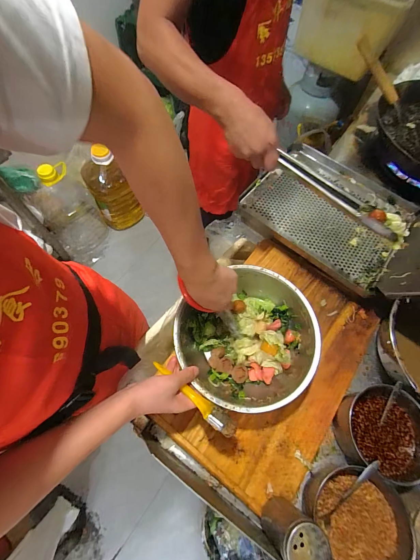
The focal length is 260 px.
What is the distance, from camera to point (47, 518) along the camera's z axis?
82.7 centimetres

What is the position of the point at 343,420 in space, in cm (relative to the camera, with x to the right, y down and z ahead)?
(25.5, 26.8, 50.8)

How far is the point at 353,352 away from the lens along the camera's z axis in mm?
570

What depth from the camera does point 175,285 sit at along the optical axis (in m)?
1.45

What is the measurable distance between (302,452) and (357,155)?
847 mm

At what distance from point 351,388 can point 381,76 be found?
859 millimetres

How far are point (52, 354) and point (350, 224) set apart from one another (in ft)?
2.25

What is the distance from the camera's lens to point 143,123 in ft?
0.83

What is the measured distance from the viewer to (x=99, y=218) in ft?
5.06

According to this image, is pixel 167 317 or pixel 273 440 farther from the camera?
pixel 167 317

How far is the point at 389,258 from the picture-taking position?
617 mm

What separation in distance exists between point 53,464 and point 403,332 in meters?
0.68

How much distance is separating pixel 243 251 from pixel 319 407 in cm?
51.8

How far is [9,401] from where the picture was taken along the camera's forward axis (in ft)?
0.84

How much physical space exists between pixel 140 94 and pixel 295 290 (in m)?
0.42

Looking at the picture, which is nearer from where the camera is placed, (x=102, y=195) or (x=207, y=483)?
(x=207, y=483)

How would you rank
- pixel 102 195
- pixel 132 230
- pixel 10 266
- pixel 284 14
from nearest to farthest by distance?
pixel 10 266 < pixel 284 14 < pixel 102 195 < pixel 132 230

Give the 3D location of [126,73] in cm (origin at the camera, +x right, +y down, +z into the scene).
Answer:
(-7.2, -17.7, 22.7)

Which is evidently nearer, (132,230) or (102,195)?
(102,195)

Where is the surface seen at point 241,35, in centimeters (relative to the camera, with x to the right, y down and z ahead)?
(6.6, -51.6, 56.0)

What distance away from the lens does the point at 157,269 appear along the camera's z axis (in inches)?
58.17

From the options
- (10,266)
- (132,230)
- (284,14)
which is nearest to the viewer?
(10,266)

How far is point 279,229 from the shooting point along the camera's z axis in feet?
2.15
